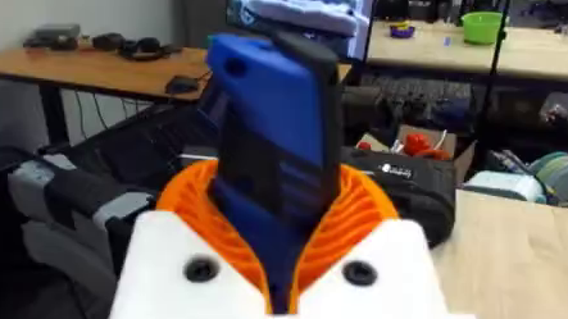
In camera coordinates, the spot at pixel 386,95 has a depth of 3.25 m.
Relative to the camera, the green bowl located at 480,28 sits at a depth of 2.39 m.
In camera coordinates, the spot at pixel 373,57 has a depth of 2.21 m.
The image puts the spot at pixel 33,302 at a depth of 2.01 m.
